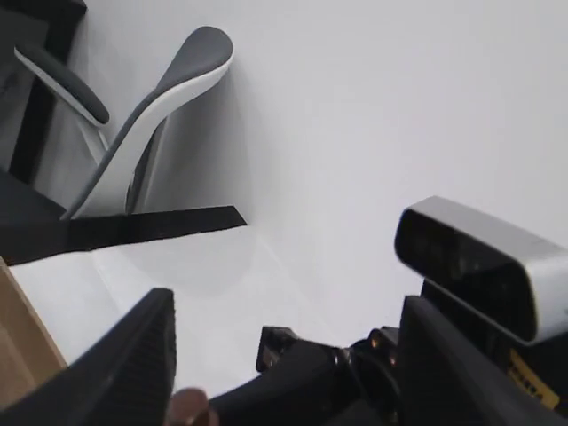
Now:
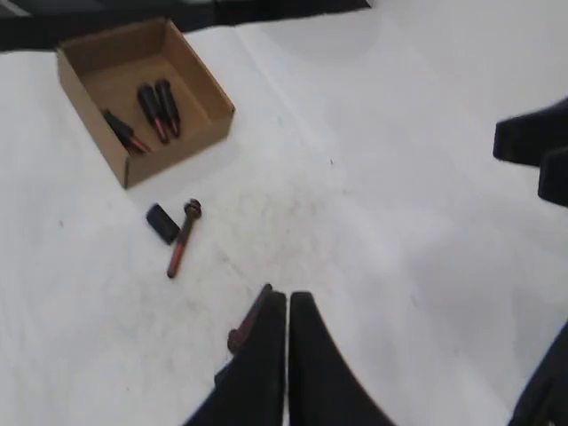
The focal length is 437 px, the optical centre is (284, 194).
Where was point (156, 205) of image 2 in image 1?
out of view
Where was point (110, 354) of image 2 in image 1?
out of view
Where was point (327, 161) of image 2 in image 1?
hidden
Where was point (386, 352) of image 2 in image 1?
out of view
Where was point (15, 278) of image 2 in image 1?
out of view
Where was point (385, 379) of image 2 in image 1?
out of view
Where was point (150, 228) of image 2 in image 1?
out of view
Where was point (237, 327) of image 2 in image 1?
out of view
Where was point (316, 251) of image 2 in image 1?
out of view
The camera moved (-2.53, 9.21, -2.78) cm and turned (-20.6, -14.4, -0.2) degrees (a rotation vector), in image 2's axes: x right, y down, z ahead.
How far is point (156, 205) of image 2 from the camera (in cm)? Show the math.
Same point in image 1: out of view, so can't triangulate
Estimated depth ≈ 38.8 cm
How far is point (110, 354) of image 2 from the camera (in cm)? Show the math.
Same point in image 1: out of view, so can't triangulate
Estimated depth ≈ 33.0 cm
